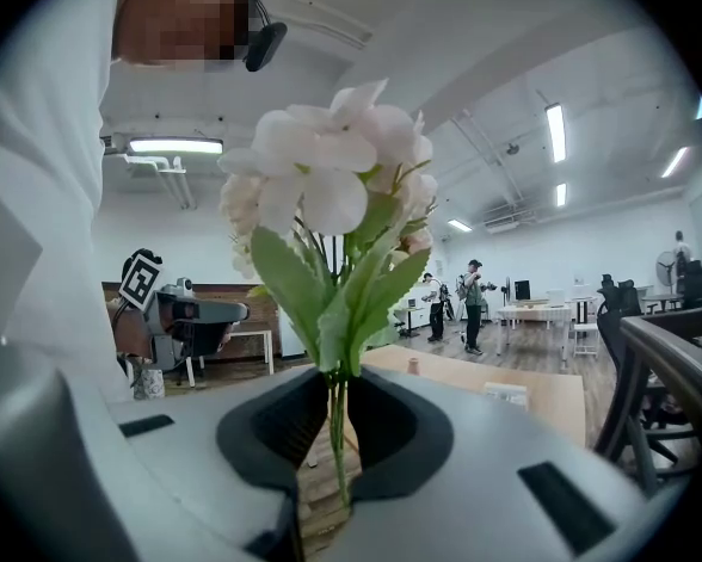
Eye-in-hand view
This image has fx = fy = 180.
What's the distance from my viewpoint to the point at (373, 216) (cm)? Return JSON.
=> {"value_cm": 8.2}
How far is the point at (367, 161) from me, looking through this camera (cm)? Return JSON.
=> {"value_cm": 7.7}
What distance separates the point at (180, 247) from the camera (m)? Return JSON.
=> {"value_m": 2.266}
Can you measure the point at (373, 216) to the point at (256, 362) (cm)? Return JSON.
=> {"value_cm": 348.2}
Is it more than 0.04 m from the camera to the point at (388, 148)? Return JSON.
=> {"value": true}
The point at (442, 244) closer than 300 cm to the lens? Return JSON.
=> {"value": false}
